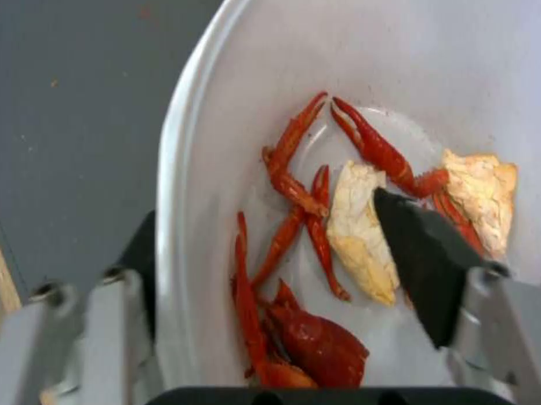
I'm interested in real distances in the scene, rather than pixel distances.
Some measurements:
The segment joining pixel (91, 175) and pixel (97, 324) has a length of 13.0 centimetres.
The segment joining pixel (218, 37) and pixel (353, 194) has a length of 10.7 centimetres.
The segment joining pixel (333, 211) and pixel (388, 283) has a length of 4.4 centimetres.
From the camera's viewpoint, the closer of pixel (91, 175) and pixel (97, 324) is pixel (97, 324).
The camera depth at pixel (353, 194) is 17.3 centimetres.
